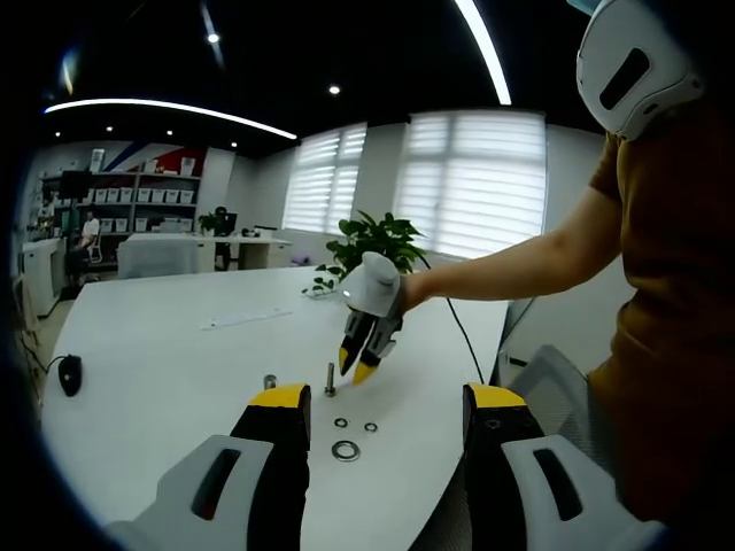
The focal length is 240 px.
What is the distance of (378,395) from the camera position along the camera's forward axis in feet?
1.268

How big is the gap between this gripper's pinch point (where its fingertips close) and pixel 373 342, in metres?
0.232

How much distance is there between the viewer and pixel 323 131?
139.21 inches

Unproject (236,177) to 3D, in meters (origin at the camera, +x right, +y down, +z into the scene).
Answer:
(-3.118, -2.284, 4.309)

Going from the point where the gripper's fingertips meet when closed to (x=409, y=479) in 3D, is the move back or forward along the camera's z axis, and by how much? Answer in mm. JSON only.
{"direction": "forward", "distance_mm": 102}

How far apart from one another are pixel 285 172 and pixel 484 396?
4.947 meters

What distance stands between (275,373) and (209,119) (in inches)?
209.84

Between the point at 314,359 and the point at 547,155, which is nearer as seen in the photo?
the point at 314,359

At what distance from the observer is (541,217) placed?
1.988 m

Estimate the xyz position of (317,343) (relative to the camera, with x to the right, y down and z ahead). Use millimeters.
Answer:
(-142, 145, 543)

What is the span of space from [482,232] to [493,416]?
255.7cm

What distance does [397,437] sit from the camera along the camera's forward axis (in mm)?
291

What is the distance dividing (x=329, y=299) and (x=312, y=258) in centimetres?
296.5

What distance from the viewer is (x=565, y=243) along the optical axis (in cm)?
25.7

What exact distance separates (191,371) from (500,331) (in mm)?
939

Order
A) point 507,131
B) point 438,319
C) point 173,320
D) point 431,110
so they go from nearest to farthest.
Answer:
point 173,320, point 438,319, point 507,131, point 431,110

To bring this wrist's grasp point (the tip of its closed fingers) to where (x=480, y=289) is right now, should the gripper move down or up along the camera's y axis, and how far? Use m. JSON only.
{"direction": "up", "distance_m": 0.047}

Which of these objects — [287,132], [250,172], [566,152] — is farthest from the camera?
[250,172]

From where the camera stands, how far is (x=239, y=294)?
76.3 centimetres

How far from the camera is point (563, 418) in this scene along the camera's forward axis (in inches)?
7.63

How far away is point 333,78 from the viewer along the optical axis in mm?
2351

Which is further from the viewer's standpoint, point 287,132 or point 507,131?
point 287,132

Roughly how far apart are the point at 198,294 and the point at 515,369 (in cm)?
252.2

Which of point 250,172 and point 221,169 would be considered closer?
point 221,169

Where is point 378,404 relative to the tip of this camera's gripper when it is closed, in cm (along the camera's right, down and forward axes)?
(-0.3, 14.3, 24.7)

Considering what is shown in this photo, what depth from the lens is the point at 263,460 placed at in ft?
0.167

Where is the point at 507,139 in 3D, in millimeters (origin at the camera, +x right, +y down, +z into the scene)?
(1416, -1565, 2068)
